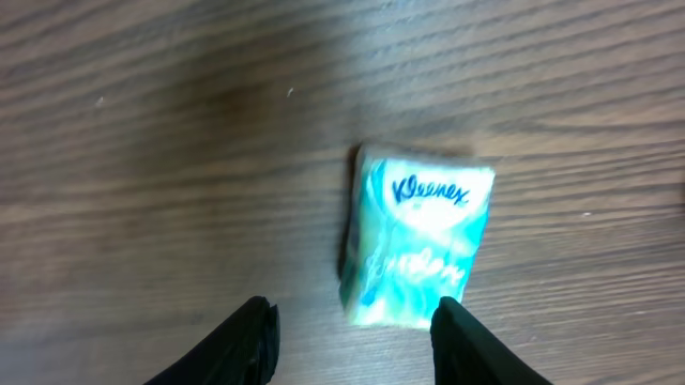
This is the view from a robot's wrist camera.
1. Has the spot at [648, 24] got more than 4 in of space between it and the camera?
Yes.
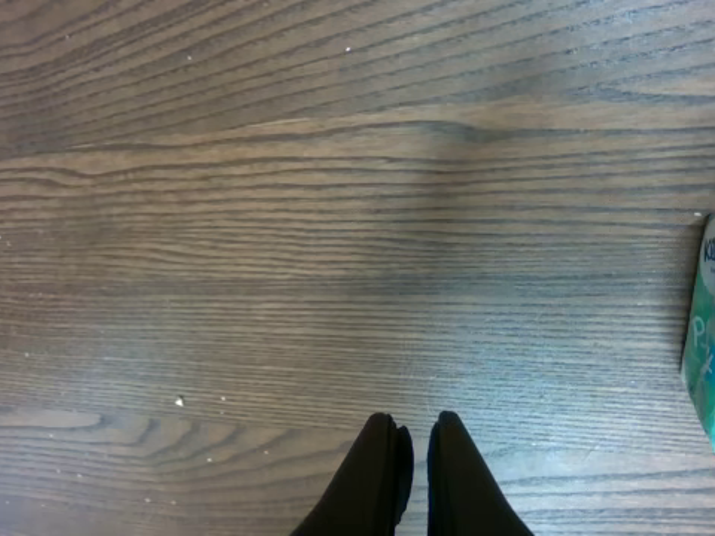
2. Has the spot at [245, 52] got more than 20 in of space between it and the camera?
No.
